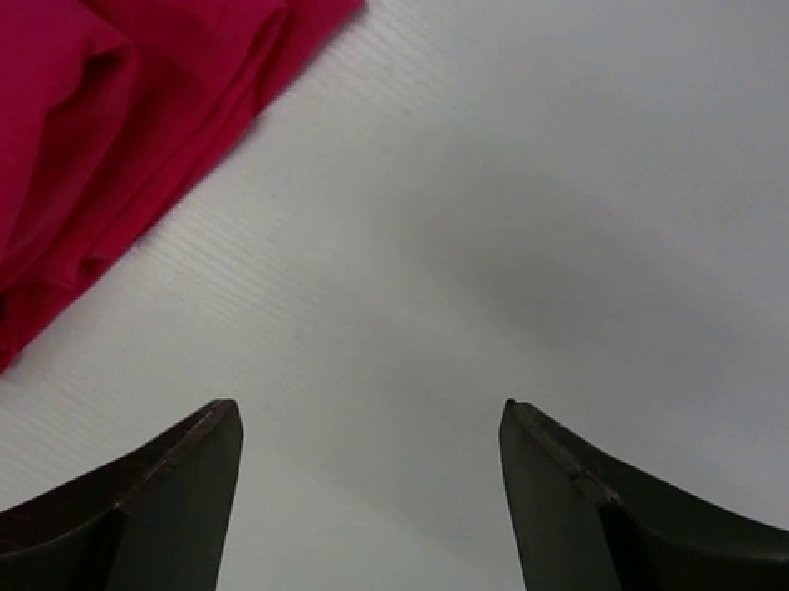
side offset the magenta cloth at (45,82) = 9cm to the left
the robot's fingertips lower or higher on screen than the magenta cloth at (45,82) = lower
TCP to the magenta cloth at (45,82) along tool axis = 8cm
